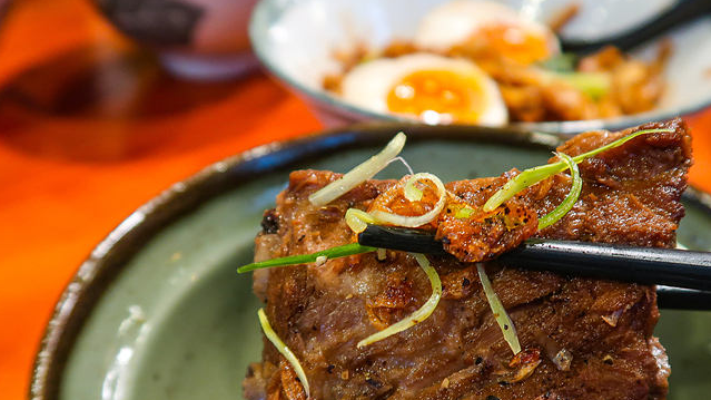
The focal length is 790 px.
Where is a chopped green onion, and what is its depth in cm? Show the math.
Location: (555, 168)
Edge pixels: (484, 206), (671, 130)
Apparent size = sqrt((671 - 484)^2 + (206 - 130)^2) = 202 px
True size ≈ 3.3 cm
Depth = focal length * true size / apparent size = 790 * 3.3 / 202 = 12.9 cm
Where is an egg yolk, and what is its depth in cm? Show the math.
Location: (437, 96)
Edge pixels: (388, 93), (484, 98)
Apparent size = sqrt((484 - 388)^2 + (98 - 93)^2) = 96 px
True size ≈ 2.9 cm
Depth = focal length * true size / apparent size = 790 * 2.9 / 96 = 23.9 cm
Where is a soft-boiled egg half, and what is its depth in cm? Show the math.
Location: (425, 89)
Edge pixels: (343, 78), (505, 105)
Apparent size = sqrt((505 - 343)^2 + (105 - 78)^2) = 164 px
True size ≈ 5.0 cm
Depth = focal length * true size / apparent size = 790 * 5.0 / 164 = 24.1 cm
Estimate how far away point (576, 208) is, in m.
0.133
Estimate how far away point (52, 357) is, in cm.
13.9
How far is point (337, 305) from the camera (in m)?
0.132
